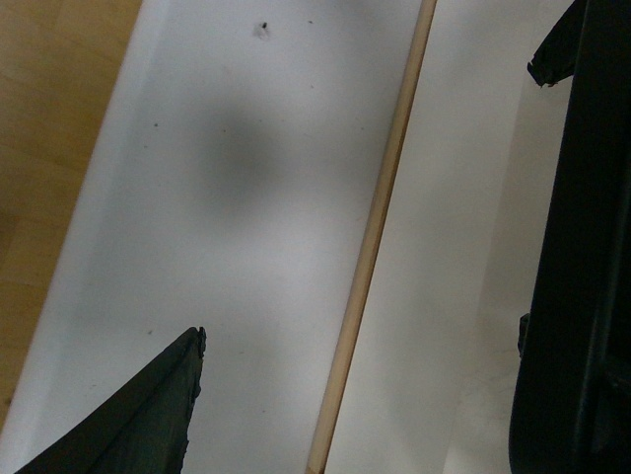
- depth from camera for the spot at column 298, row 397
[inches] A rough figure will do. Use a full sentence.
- From where the picture was taken, the spot at column 298, row 397 is about 10 in away.
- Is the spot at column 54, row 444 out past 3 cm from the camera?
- Yep.
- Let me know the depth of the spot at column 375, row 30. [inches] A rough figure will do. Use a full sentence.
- Along the camera's viewing axis, the spot at column 375, row 30 is 11 in out.
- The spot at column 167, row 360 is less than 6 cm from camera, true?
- Nope.
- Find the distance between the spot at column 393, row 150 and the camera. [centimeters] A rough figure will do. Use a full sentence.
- The spot at column 393, row 150 sits 27 cm from the camera.
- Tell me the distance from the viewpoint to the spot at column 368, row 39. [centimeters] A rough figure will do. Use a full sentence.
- The spot at column 368, row 39 is at a depth of 27 cm.
